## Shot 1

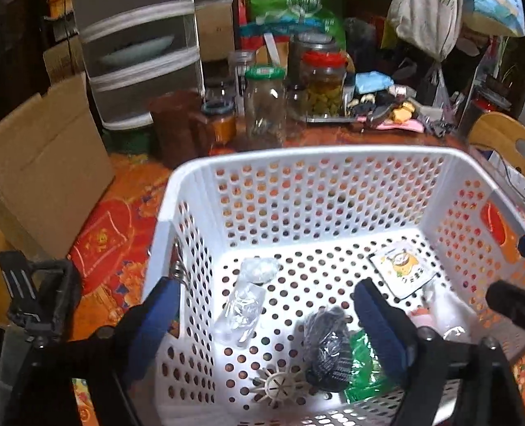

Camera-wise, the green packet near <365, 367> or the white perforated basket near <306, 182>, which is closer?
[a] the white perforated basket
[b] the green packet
b
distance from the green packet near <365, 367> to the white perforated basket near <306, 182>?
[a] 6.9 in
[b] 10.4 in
a
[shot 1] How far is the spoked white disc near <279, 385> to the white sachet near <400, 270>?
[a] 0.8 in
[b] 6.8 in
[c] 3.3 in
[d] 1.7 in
b
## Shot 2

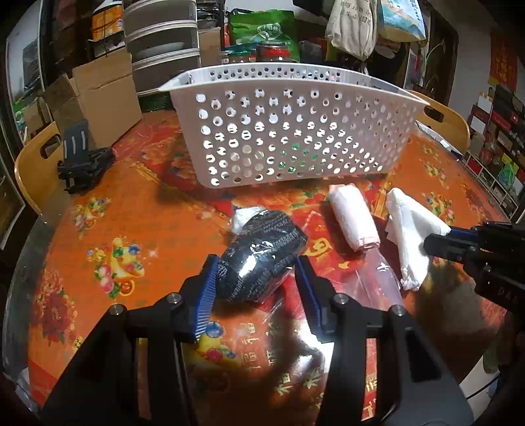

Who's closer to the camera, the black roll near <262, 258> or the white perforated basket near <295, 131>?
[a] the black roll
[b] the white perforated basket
a
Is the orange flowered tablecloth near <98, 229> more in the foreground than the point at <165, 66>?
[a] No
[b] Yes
b
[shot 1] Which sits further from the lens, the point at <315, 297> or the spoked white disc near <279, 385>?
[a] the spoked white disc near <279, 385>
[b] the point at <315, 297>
b
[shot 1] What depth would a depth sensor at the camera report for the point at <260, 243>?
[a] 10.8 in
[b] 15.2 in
a
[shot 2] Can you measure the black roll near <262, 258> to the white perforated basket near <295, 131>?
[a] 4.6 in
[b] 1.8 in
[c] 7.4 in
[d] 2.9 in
a
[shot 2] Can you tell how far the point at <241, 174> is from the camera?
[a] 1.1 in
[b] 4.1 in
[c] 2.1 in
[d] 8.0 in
d
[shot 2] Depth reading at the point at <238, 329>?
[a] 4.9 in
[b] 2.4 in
a
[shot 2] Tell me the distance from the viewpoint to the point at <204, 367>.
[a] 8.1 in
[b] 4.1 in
b
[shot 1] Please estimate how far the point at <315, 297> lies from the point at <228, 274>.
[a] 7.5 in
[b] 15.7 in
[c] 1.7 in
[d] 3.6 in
d
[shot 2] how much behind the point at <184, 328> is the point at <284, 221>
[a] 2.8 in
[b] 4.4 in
a
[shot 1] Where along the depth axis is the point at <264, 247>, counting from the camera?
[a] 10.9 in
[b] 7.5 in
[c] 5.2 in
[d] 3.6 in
a
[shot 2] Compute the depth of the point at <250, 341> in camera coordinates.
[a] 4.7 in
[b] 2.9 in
a
